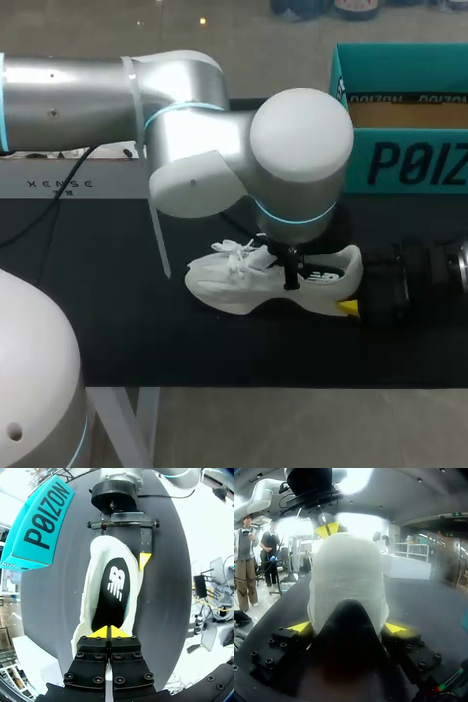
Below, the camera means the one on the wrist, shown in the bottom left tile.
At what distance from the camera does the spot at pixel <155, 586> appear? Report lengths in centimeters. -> 20.6 centimeters
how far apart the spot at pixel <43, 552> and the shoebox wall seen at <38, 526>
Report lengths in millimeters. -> 93 millimeters
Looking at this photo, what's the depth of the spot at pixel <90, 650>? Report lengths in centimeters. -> 7.1 centimeters
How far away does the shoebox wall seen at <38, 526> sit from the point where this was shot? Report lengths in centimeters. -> 21.1 centimeters
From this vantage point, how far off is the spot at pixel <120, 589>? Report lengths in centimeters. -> 18.6 centimeters
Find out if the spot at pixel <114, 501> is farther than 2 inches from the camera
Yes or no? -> yes
